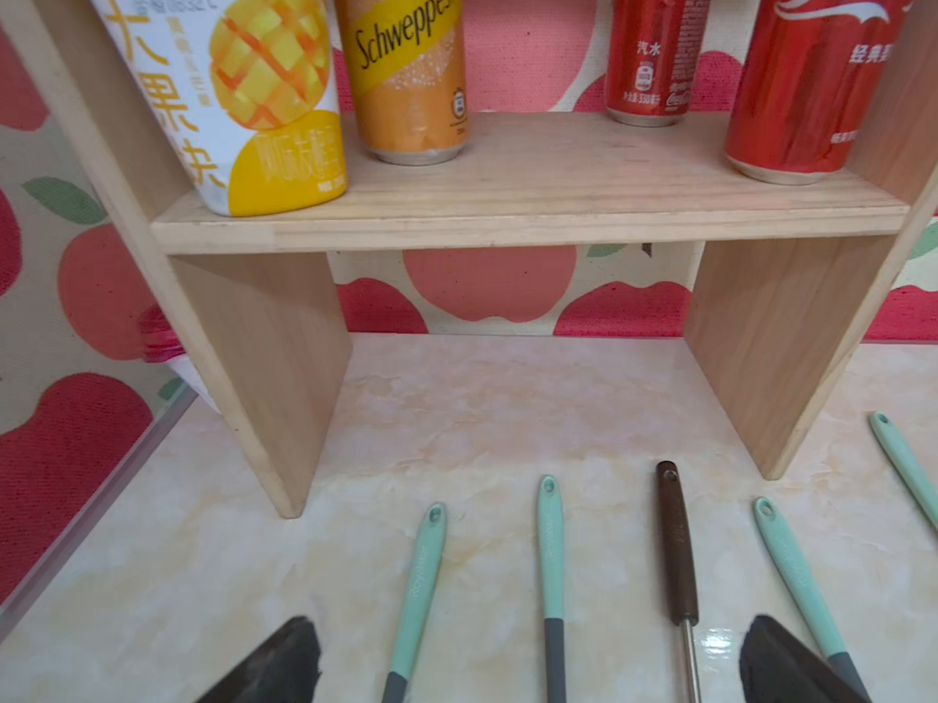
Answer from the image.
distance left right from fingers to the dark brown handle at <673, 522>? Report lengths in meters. Close to 0.100 m to the right.
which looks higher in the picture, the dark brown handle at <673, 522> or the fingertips The dark brown handle at <673, 522> is higher in the picture.
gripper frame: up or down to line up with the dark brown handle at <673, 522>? For pointing at the dark brown handle at <673, 522>, the required vertical shift in gripper coordinates is down.
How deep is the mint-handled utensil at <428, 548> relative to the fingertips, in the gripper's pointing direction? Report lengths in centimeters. 16.7 cm more.
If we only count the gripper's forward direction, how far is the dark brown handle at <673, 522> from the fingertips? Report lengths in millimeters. I'd say 181 mm.
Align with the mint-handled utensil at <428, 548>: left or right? Pretty sure it's left.
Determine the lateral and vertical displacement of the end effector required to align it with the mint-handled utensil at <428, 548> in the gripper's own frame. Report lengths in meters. The gripper should go 0.072 m to the left and 0.149 m down.
